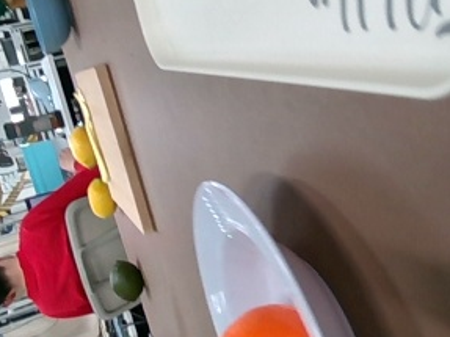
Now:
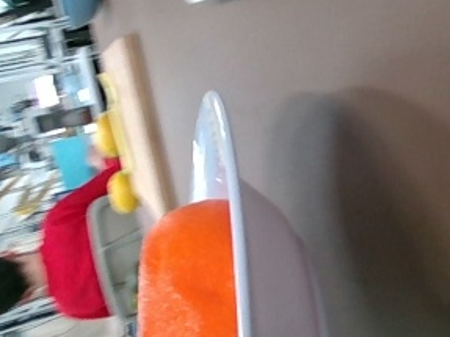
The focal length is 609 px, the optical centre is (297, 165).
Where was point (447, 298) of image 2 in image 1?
[337, 293]
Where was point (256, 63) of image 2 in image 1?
[210, 120]
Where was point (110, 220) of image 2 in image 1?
[84, 221]
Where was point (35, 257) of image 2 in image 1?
[14, 261]
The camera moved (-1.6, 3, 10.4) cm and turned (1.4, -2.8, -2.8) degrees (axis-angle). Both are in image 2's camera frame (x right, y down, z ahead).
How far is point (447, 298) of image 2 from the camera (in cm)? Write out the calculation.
In image 1: (337, 293)
Lens distortion: small
With the camera's turn undone = (337, 293) rotated by (-1.4, 2.8, 2.8) degrees = (361, 312)
Parallax in x = 361 - 447 = -86 px
Pixels from centre = 361 - 297 = 64 px
Depth = (focal length * move right - pixels from centre * move ahead) / parallax = (609 * (-1.6) - 64 * 10.4) / (-86) = (-974.4 - 665.6) / (-86) = -1640 / (-86) = 19.1 cm
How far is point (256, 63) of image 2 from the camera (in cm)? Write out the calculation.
In image 1: (210, 120)
Lens distortion: small
With the camera's turn undone = (210, 120) rotated by (-1.4, 2.8, 2.8) degrees = (242, 132)
Parallax in y = 132 - 63 = 69 px
Pixels from centre = 132 - 165 = -33 px
Depth = (focal length * move down - pixels from centre * move ahead) / parallax = (609 * 3 - (-33) * 10.4) / 69 = (1827 - (-343.2)) / 69 = 2170.2 / 69 = 31.5 cm
